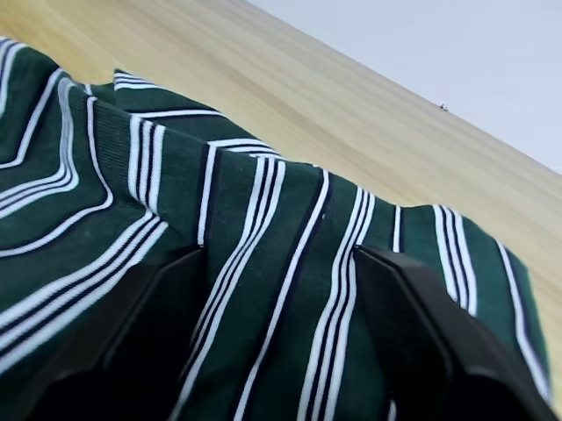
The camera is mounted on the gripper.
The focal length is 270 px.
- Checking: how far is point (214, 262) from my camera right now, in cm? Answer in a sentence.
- From the viewpoint of this photo, point (214, 262) is 9.6 cm away.
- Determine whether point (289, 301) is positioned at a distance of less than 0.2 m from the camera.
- yes
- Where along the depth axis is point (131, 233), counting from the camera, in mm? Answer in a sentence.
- The camera sees point (131, 233) at a depth of 98 mm.
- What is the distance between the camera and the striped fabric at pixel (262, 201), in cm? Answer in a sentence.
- The camera sees the striped fabric at pixel (262, 201) at a depth of 10.7 cm.
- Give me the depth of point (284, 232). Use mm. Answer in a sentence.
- The z-distance from the camera to point (284, 232) is 104 mm.
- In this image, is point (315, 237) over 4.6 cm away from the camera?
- yes
